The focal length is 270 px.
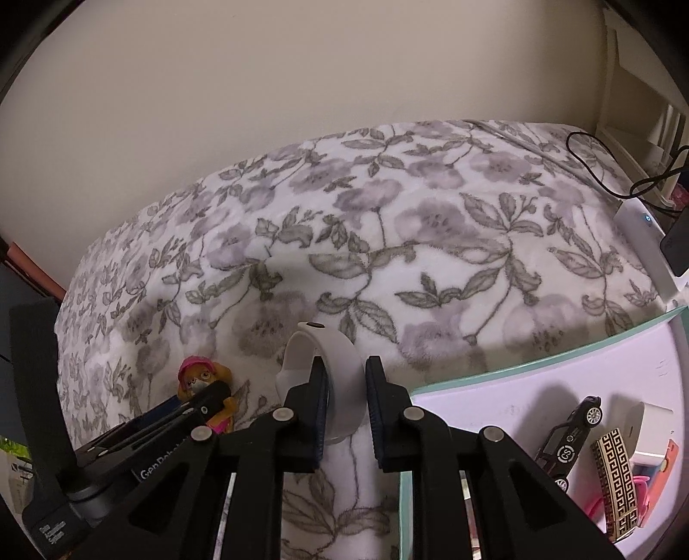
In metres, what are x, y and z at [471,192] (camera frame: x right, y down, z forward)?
(0.123, -0.099, 0.218)

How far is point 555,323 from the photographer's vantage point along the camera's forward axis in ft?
0.479

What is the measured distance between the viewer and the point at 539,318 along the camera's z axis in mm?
152

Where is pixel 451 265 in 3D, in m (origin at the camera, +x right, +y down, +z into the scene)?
(0.082, -0.023, 0.187)

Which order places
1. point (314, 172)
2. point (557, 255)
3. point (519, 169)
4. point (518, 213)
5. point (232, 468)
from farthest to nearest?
point (314, 172) → point (519, 169) → point (518, 213) → point (557, 255) → point (232, 468)

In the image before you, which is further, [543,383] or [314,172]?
[314,172]

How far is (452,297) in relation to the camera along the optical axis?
0.178 metres

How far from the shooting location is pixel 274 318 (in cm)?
20.8

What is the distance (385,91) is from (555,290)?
0.331 m

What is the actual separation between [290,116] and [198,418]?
0.390 m

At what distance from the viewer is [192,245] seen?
11.49 inches

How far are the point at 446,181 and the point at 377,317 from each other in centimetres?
15.9

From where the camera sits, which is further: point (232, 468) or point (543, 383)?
point (543, 383)

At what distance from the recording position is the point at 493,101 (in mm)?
276

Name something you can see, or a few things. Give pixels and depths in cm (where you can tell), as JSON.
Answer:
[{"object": "black toy car", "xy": [573, 431]}, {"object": "white power strip", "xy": [646, 246]}, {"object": "white looped band", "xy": [302, 349]}, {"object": "teal-rimmed tray", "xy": [502, 395], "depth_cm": 13.5}, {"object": "white box", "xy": [642, 424]}]

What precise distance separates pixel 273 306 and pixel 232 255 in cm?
8.1

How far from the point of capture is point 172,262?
29.0 cm

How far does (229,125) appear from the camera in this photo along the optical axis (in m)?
0.327
